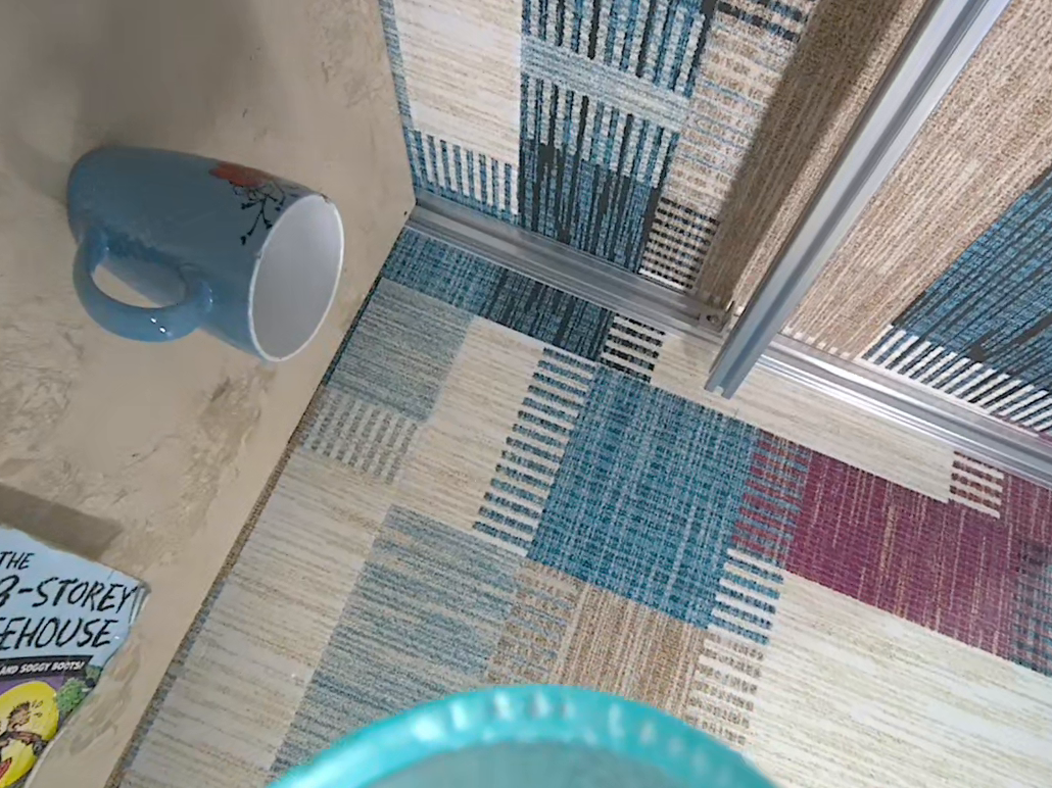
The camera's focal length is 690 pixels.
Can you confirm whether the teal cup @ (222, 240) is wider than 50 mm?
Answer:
Yes.
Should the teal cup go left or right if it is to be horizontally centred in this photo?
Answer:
Right.
